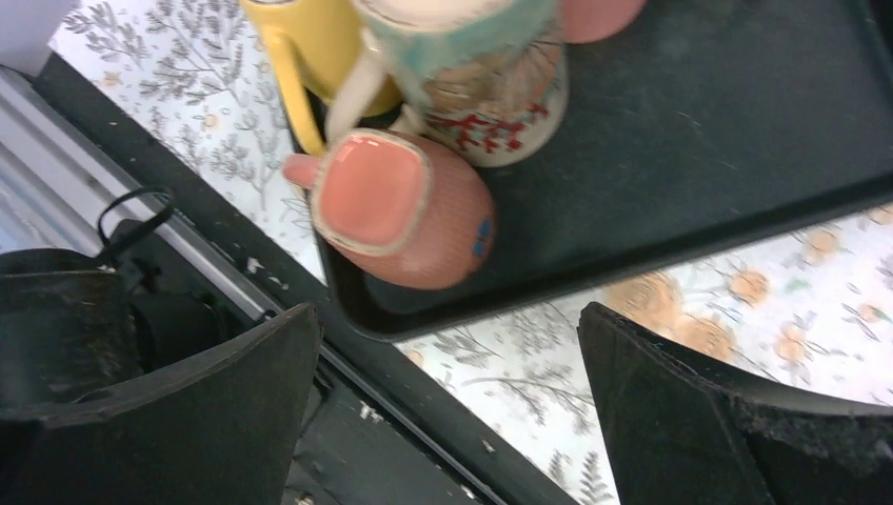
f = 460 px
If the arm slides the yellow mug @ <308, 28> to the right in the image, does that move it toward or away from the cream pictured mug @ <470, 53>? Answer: Toward.
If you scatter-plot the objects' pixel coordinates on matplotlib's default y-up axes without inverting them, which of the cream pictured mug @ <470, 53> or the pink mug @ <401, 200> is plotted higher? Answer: The pink mug.
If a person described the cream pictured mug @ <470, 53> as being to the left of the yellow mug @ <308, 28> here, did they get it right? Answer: No.
